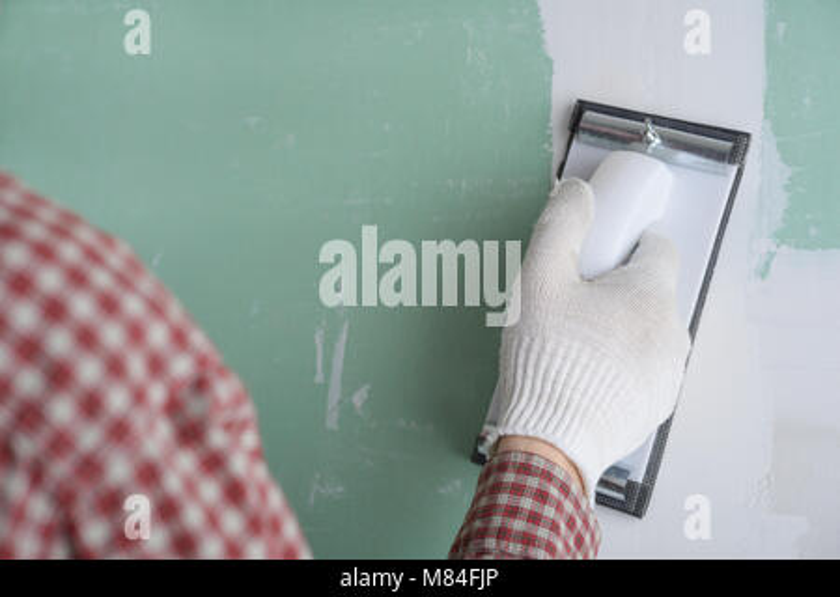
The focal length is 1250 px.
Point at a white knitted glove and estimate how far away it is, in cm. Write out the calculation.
Location: (590, 344)
Edges: (587, 183), (590, 497)
Span in the image = sqrt((590 - 587)**2 + (497 - 183)**2) = 314 px
True span ~ 18.2 cm
Distance from the camera = focal length * true span / span in the image = 1250 * 18.2 / 314 = 72.5 cm
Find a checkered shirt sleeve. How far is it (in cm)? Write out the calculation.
Location: (527, 513)
Edges: (467, 512), (594, 517)
Span in the image = sqrt((594 - 467)**2 + (517 - 512)**2) = 127 px
True span ~ 6.9 cm
Distance from the camera = focal length * true span / span in the image = 1250 * 6.9 / 127 = 67.9 cm
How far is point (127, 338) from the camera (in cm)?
48.9
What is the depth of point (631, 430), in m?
0.723
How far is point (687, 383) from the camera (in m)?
0.761
